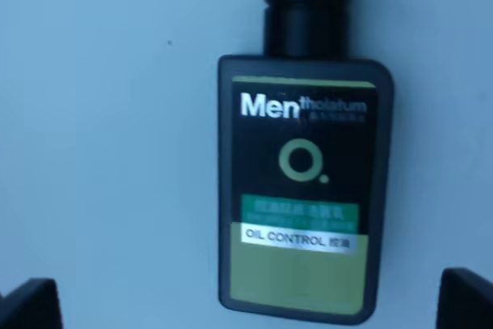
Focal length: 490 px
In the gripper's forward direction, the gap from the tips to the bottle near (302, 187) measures 2.4 inches.
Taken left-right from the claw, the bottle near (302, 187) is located 0.8 inches to the right.
